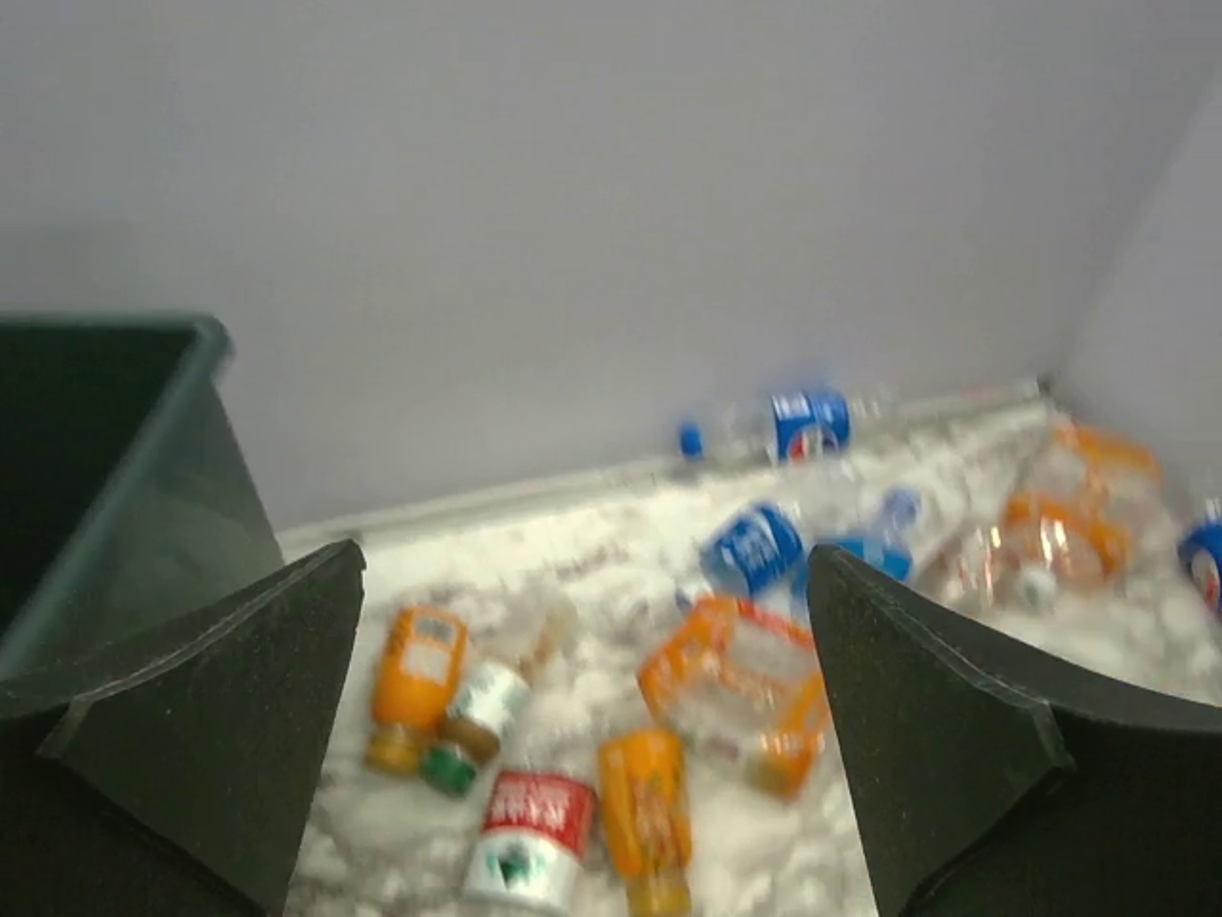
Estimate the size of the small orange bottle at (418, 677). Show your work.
Real span ≈ 11.8 cm
Endpoints: (397, 773), (433, 611)
Span in the image = √((433 − 397)² + (773 − 611)²) = 166 px
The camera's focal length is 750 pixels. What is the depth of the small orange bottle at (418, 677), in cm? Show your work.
Distance from the camera = focal length × real span ÷ span in the image = 750 × 11.8 ÷ 166 = 53.3 cm
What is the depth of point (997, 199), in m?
0.67
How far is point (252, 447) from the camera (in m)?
0.65
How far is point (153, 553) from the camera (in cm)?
31.6
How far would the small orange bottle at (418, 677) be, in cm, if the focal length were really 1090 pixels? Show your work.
Distance from the camera = focal length × real span ÷ span in the image = 1090 × 11.8 ÷ 166 = 77.5 cm
